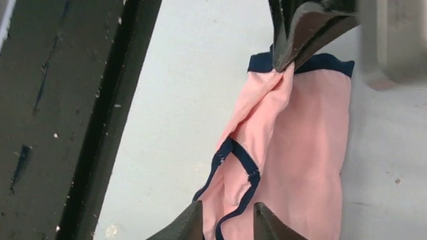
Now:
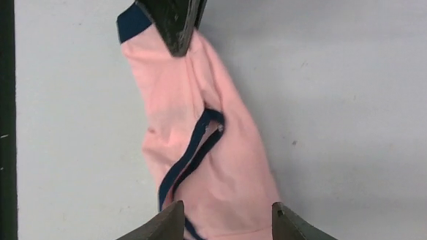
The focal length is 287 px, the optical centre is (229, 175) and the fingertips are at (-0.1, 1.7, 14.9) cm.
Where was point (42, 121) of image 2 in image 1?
[156, 100]
